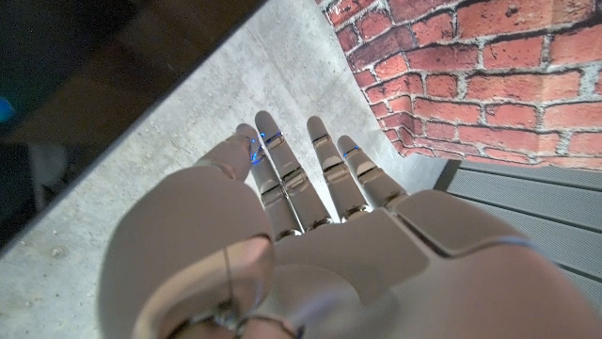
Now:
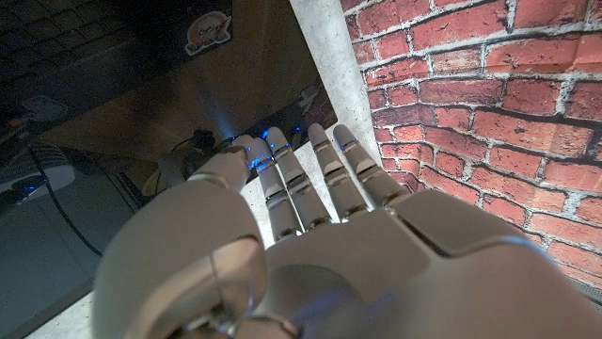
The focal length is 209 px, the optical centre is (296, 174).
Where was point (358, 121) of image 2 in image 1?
[337, 72]
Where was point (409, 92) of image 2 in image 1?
[380, 17]
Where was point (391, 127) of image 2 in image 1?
[371, 66]
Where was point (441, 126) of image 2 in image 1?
[423, 45]
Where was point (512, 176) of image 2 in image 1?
[513, 73]
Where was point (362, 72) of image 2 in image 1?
[325, 12]
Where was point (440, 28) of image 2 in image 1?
out of view
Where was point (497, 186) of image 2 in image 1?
[498, 92]
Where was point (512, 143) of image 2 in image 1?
[505, 32]
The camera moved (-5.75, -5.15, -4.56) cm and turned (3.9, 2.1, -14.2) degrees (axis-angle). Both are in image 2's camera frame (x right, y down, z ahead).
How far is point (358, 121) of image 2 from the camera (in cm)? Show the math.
Match in image 1: (337, 72)
Lens distortion: small, but non-square pixels can throw off triangulation
Depth by eye ≈ 86.0 cm
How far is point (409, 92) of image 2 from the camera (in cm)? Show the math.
Match in image 1: (380, 17)
Lens distortion: small, but non-square pixels can throw off triangulation
Depth by eye ≈ 61.7 cm
